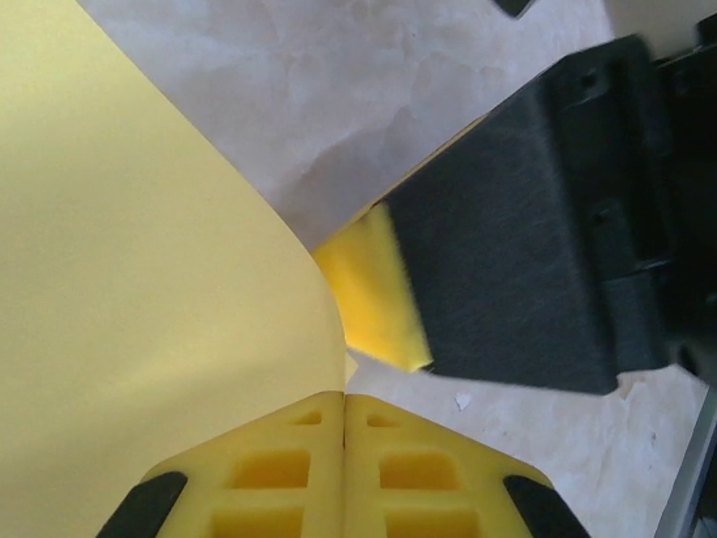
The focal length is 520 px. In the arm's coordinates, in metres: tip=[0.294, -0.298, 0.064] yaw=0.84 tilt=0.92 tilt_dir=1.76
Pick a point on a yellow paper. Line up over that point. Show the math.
Yellow paper: pixel (88, 308)
Going straight down, the gripper lands at: (225, 402)
Gap right in the image: about -0.034 m
Gap up in the image: about 0.022 m
Image right, in the arm's axes = (cos(yaw), sin(yaw)) = (cos(0.84), sin(0.84)) = (0.667, 0.745)
Image up, in the arm's axes = (-sin(yaw), cos(yaw)) = (-0.745, 0.667)
Move = gap right * image right + gap up * image up = -0.034 * (0.667, 0.745) + 0.022 * (-0.745, 0.667) = (-0.039, -0.011) m
New position = tip + move = (0.294, -0.298) + (-0.039, -0.011) = (0.255, -0.309) m
Length of the move = sqrt((-0.039)^2 + (-0.011)^2) = 0.041 m
Lined up already (within 0.02 m)? 0.041 >= 0.02, so no
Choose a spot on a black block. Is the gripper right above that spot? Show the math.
Black block: pixel (519, 269)
Going straight down, the gripper lands at: (225, 402)
Gap right in the image: about 0.021 m
Gap up in the image: about 0.028 m
Image right, in the arm's axes = (cos(yaw), sin(yaw)) = (cos(0.84), sin(0.84)) = (0.667, 0.745)
Image up, in the arm's axes = (-sin(yaw), cos(yaw)) = (-0.745, 0.667)
Move = gap right * image right + gap up * image up = 0.021 * (0.667, 0.745) + 0.028 * (-0.745, 0.667) = (-0.007, 0.034) m
New position = tip + move = (0.294, -0.298) + (-0.007, 0.034) = (0.287, -0.264) m
Length of the move = sqrt((-0.007)^2 + 0.034^2) = 0.035 m
Lined up (within 0.02 m)? 0.035 >= 0.02, so no
